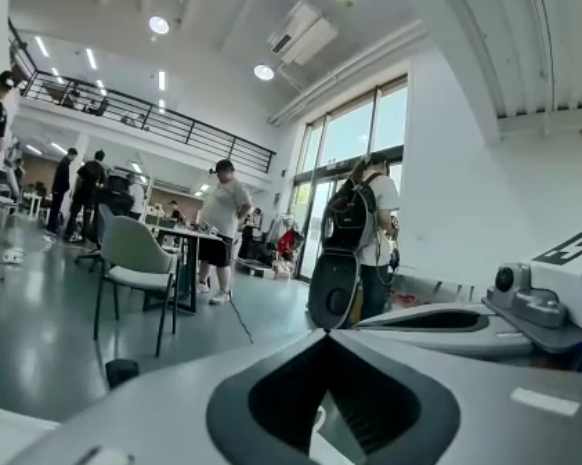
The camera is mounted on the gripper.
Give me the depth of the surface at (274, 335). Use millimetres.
1777 mm.

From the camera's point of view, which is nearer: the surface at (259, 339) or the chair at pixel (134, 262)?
The chair at pixel (134, 262).

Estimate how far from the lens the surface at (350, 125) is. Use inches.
168.9 in.

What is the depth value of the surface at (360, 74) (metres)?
3.752 m.

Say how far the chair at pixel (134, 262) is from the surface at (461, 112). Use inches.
142.5 in.

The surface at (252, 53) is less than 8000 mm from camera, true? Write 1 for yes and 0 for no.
1

